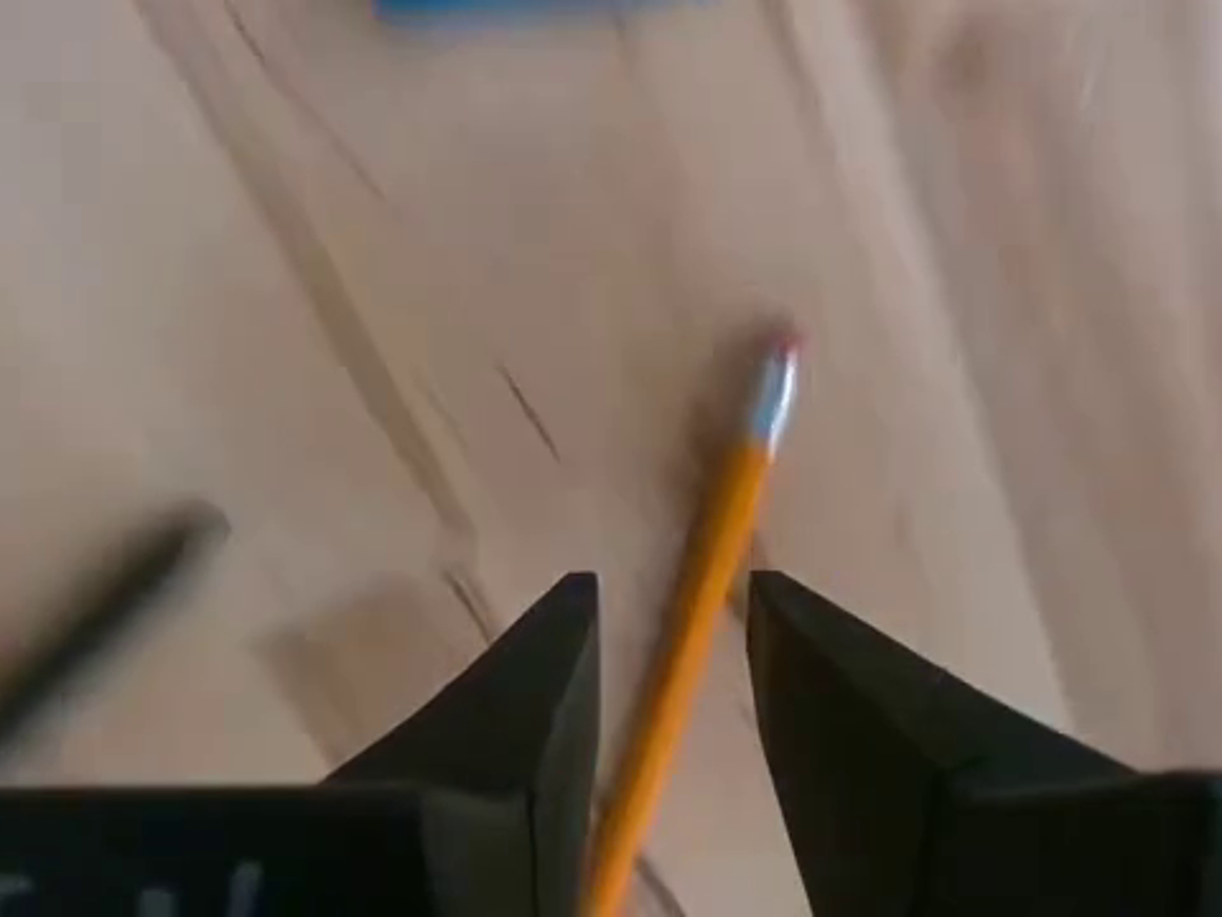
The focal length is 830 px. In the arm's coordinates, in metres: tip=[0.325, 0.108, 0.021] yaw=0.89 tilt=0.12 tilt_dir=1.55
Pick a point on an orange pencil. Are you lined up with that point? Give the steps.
Orange pencil: pixel (706, 546)
Where the gripper would land: (650, 513)
Gap right in the picture ≈ 0.011 m
Gap up in the picture ≈ -0.007 m
Picture right, in the arm's axes = (cos(yaw), sin(yaw)) = (cos(0.89), sin(0.89)) = (0.629, 0.777)
Picture up, in the arm's axes = (-sin(yaw), cos(yaw)) = (-0.777, 0.629)
Move = gap right · picture right + gap up · picture up = 0.011 · (0.629, 0.777) + (-0.007) · (-0.777, 0.629) = (0.012, 0.004) m
Target = tip + move = (0.325, 0.108) + (0.012, 0.004) = (0.337, 0.112) m
Length of the move = √(0.012² + 0.004²) = 0.013 m
Lined up (within 0.02 m)? 0.013 < 0.02, so yes
